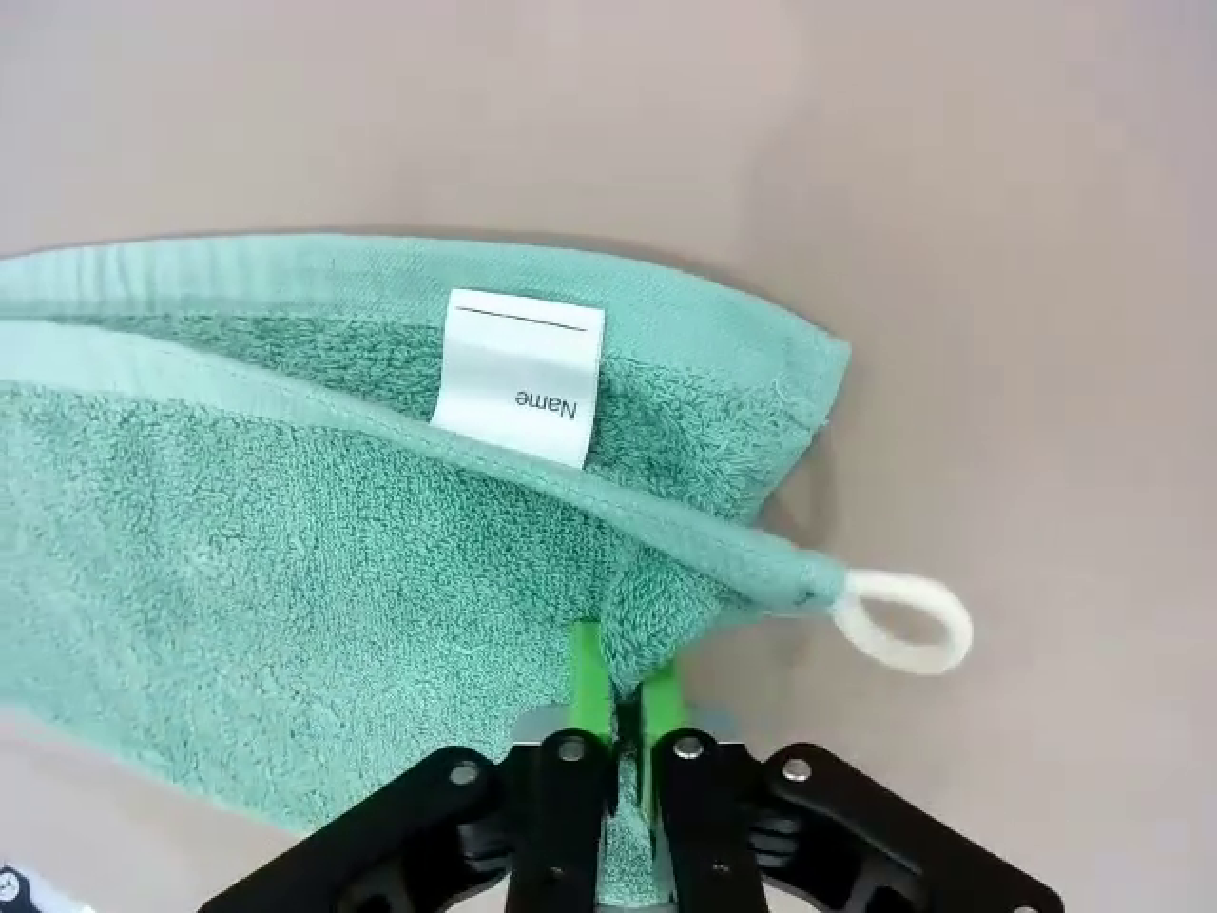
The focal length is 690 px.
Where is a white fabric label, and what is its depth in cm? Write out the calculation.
Pixel: (521, 356)
Edges: (444, 366), (596, 389)
Size in the image = √((596 − 444)² + (389 − 366)²) = 154 px
Actual size ≈ 3.1 cm
Distance from the camera = focal length × actual size / size in the image = 690 × 3.1 / 154 = 13.9 cm
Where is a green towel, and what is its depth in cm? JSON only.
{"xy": [280, 588], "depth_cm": 14.8}
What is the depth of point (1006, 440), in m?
0.129
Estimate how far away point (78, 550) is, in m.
0.155
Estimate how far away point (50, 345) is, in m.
0.138
